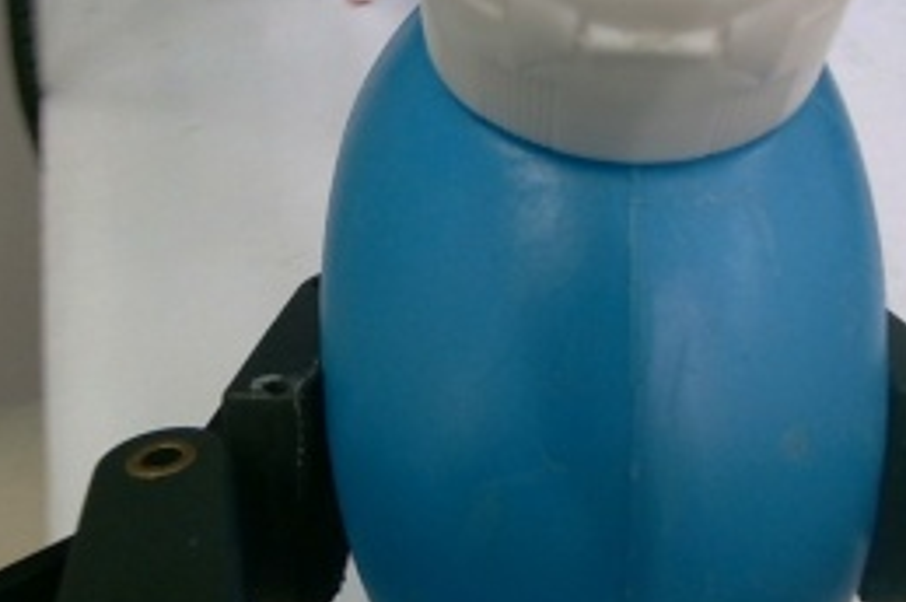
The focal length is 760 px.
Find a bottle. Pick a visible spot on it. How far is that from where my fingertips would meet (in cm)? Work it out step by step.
Where the fingertips would meet: pixel (559, 320), depth ≈ 11.2 cm
Bottle: pixel (606, 302), depth ≈ 6.4 cm
Forward = object depth − fingertip depth = 6.4 − 11.2 = -4.8 cm
Right of the fingertips ≈ 0.0 cm
Down from the fingertips ≈ -0.4 cm
Straight-line distance = √(forward² + right² + down²) = √((-4.8)² + 0.0² + (-0.4)²) = 4.8 cm
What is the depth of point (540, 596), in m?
0.068
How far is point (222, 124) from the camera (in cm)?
32.5
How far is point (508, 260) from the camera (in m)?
0.065
